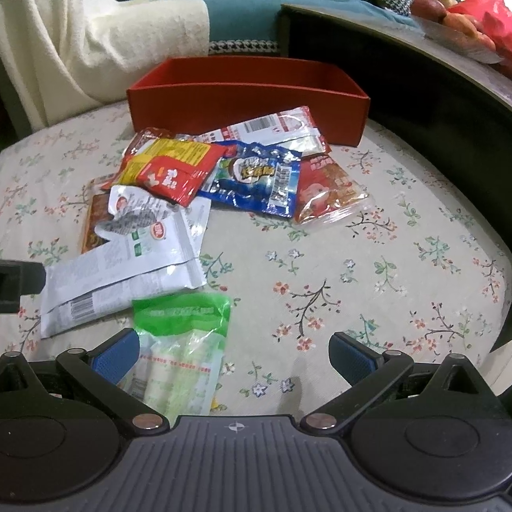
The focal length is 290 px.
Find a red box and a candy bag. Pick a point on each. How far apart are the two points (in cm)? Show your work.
Red box: pixel (187, 95), depth ≈ 28.9 cm
Candy bag: pixel (255, 177), depth ≈ 24.9 cm
Difference across the image ≈ 13.6 cm
Depth difference = 28.9 - 24.9 = 4.0 cm
Straight-line distance = sqrt(difference across the image^2 + depth difference^2) = sqrt(13.6^2 + 4.0^2) = 14.2 cm
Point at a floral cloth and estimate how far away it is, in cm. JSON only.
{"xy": [414, 274], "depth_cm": 22.3}
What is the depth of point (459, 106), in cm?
22.7
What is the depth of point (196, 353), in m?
0.174
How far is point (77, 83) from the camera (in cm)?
35.1
